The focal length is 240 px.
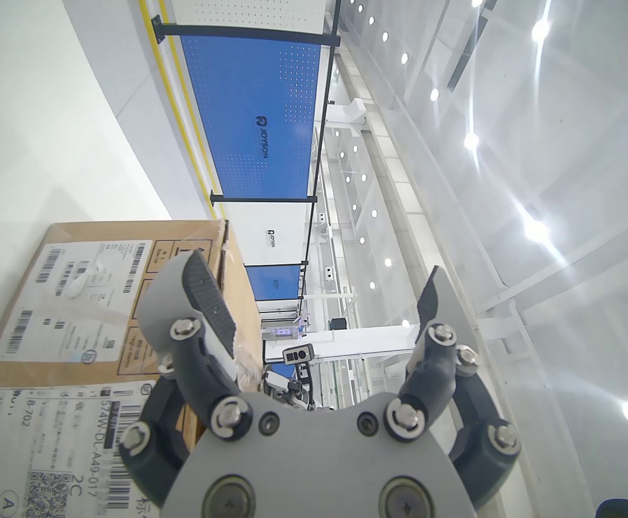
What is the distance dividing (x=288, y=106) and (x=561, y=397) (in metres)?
5.66

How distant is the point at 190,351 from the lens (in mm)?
73

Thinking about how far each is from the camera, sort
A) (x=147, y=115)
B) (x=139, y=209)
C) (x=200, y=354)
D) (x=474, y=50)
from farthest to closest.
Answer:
1. (x=474, y=50)
2. (x=147, y=115)
3. (x=139, y=209)
4. (x=200, y=354)

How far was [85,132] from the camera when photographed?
0.24m

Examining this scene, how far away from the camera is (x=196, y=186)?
2.13m

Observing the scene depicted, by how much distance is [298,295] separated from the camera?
14.477ft

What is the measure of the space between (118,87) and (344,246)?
7287mm

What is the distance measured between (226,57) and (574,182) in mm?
4586

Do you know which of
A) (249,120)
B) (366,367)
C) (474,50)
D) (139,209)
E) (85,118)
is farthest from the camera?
(366,367)

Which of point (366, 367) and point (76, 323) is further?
point (366, 367)

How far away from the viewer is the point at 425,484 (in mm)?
49

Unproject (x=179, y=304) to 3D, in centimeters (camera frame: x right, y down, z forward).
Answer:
(-5.1, 1.7, 8.3)

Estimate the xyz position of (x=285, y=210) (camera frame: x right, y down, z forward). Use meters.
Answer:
(-0.411, -0.574, 2.770)

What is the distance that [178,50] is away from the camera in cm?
149.9

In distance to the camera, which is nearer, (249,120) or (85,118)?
(85,118)

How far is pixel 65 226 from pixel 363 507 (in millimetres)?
303

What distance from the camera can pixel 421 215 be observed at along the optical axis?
605.9 centimetres

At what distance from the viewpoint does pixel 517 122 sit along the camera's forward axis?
12.246 feet

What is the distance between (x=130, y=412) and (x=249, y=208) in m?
2.77

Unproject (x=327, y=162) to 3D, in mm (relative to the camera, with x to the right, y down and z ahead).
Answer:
(281, -3751, 9064)

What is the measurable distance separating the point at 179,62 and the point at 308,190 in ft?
5.12

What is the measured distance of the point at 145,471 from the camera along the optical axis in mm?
59

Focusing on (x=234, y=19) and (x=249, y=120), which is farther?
(x=249, y=120)
